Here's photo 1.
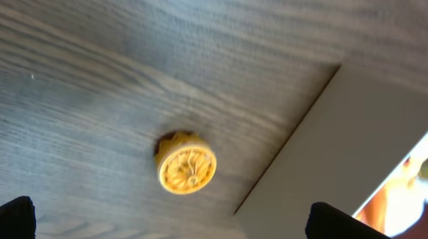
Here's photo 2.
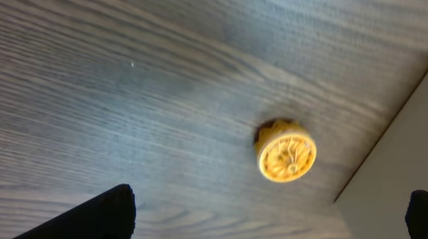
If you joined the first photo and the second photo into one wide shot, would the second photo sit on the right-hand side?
No.
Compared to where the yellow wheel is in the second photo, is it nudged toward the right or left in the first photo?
Left.
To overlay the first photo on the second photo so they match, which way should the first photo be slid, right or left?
Right.
